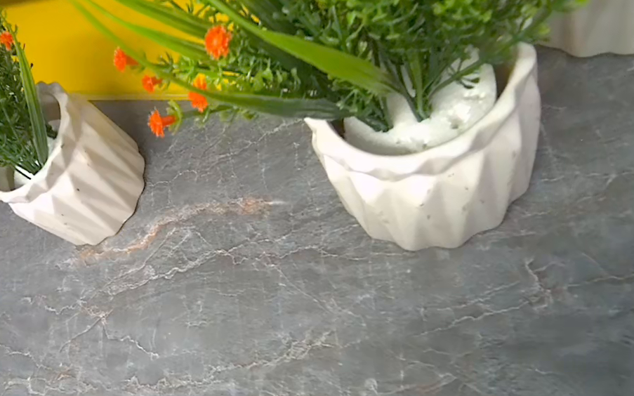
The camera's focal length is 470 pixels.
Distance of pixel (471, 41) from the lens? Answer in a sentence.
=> It's roughly 6.8 inches from the lens.
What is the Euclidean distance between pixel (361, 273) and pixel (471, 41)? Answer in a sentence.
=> That's roughly 5.0 inches.
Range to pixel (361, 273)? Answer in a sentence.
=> That's 10.5 inches.
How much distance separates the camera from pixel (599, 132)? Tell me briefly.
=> Maybe 10.4 inches.
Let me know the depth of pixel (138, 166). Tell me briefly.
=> 13.1 inches or so.
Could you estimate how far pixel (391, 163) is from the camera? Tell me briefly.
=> Depth: 7.8 inches.
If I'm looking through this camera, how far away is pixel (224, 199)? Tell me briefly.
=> 12.2 inches.
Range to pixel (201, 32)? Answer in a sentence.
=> The camera is 6.8 inches from pixel (201, 32).
